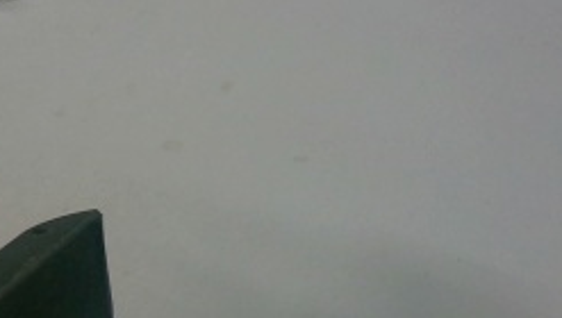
Between pixel [301, 180] and pixel [394, 282], which is at greater depth? Use a full sentence.
Of pixel [301, 180] and pixel [394, 282], the more remote from the camera is pixel [301, 180].
I want to know how far pixel [269, 310] is from the camera. Use a full sentence.
The distance between the camera and pixel [269, 310] comes out to 17.6 cm.
Relative to the camera, is pixel [551, 266] nearer than pixel [155, 203]?
Yes
Work out how far pixel [14, 178] is from the camera's viewpoint. Use a full sentence.
The distance from the camera to pixel [14, 178] is 22.3 cm.
How far off is pixel [383, 219] from whoever took this picture? Use a full sentence.
Pixel [383, 219] has a depth from the camera of 19.8 cm.
